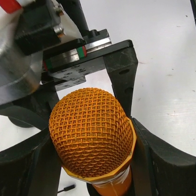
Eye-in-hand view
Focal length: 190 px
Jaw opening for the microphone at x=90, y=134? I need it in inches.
2.2 inches.
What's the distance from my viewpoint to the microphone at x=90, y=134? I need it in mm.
97 millimetres.
